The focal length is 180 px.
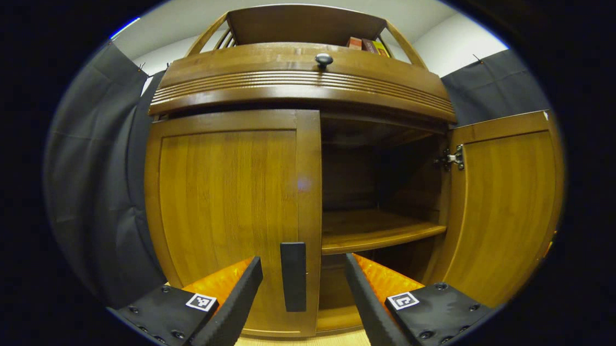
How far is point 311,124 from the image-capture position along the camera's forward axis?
0.230 meters

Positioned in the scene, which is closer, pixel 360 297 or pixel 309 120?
pixel 360 297

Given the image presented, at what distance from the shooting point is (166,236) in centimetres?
19.4

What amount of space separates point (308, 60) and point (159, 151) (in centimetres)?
28.0

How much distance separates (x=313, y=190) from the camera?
0.230 metres

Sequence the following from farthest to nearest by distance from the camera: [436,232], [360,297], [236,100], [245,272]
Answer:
[436,232] → [236,100] → [245,272] → [360,297]

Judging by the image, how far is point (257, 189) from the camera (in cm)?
22.1

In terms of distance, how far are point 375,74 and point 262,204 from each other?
28.9 centimetres

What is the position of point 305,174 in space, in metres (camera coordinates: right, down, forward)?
(-0.003, 0.002, 0.230)

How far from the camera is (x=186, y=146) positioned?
205 mm

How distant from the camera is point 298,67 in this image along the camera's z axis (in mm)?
215

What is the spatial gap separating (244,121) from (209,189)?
0.116 meters

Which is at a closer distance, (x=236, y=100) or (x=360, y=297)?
(x=360, y=297)

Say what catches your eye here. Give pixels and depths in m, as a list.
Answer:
- round knob (324,60): 0.207 m
- black handle (293,276): 0.190 m
- inner shelf (373,231): 0.290 m
- wooden shoe cabinet (302,84): 0.213 m

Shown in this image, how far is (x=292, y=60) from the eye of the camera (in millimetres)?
216

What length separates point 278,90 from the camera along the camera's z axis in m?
0.207

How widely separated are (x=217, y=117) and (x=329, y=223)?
31.9 centimetres

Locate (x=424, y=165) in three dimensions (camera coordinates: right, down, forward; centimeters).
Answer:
(26.6, -2.3, 33.9)
